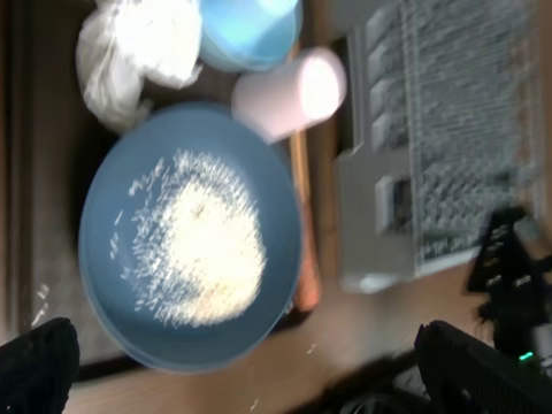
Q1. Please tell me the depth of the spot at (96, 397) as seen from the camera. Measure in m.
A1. Measured from the camera, the spot at (96, 397) is 0.266 m away.

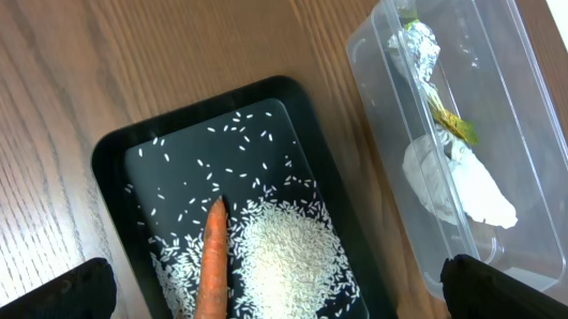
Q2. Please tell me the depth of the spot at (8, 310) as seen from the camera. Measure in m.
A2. Measured from the camera, the spot at (8, 310) is 0.064 m away.

